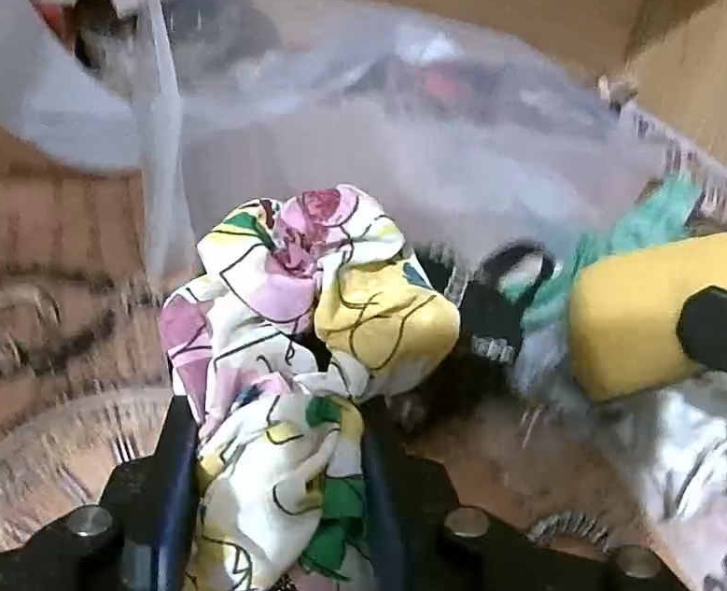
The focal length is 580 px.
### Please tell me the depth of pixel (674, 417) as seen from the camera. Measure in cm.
18 cm.

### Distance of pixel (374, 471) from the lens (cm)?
10 cm.

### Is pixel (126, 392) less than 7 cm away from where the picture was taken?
No.

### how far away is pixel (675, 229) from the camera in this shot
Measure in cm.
23 cm.

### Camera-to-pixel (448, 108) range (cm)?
41 cm.

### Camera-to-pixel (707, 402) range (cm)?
18 cm.

